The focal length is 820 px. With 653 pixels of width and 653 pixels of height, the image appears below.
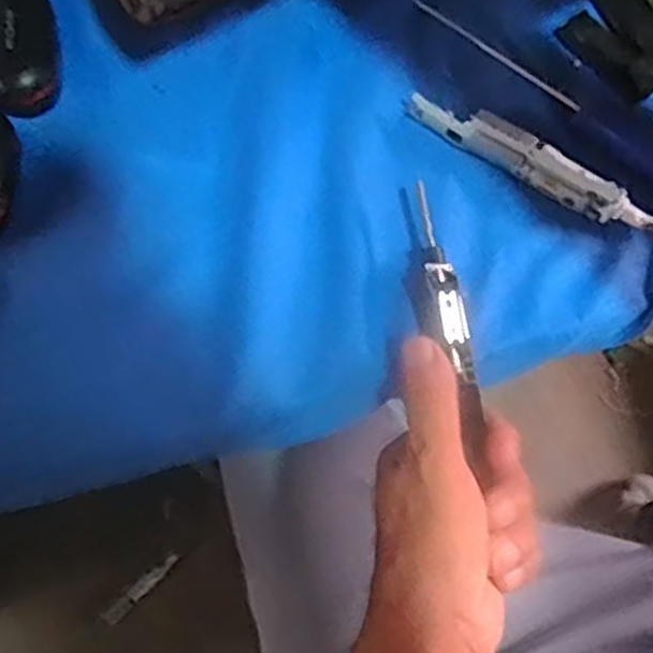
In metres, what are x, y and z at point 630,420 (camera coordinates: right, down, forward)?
(0.378, 0.117, 1.010)

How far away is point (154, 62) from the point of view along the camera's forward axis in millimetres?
424

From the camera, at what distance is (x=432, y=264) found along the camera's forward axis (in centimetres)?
36.8

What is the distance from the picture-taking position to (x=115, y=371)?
0.379m

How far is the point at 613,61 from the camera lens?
41.6 centimetres

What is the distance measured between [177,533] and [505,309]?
27.11 inches

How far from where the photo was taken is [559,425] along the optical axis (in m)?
0.997

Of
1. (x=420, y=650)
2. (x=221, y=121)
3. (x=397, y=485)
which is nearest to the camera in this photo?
(x=420, y=650)

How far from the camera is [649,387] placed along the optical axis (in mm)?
1019

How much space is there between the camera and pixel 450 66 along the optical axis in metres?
0.420

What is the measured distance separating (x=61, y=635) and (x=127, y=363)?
66.2 cm

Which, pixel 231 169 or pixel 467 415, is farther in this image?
pixel 231 169

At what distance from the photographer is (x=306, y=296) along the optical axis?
1.251 ft

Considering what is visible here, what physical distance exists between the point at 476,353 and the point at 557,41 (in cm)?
17.6

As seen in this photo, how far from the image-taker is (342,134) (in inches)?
16.11

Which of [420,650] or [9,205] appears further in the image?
[9,205]

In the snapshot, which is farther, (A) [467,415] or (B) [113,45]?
(B) [113,45]

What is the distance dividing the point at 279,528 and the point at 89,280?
0.589 ft

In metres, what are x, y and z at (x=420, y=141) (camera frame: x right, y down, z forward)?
(0.047, -0.092, 0.407)

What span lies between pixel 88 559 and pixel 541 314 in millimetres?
718

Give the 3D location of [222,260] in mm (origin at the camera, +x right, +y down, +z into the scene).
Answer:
(-49, -31, 389)

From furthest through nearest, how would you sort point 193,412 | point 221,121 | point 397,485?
point 221,121
point 193,412
point 397,485

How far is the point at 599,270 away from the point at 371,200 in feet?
0.372
